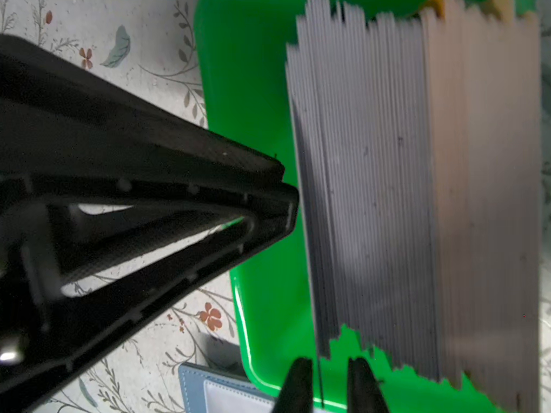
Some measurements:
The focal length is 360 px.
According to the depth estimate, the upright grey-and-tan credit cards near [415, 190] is 83 millimeters from the camera.
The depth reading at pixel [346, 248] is 97 millimeters.
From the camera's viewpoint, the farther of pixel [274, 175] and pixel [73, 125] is pixel [274, 175].
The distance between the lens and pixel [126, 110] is 96 millimeters.
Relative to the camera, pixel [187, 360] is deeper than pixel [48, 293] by 142 millimeters.
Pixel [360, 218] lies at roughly 93 millimeters from the camera.
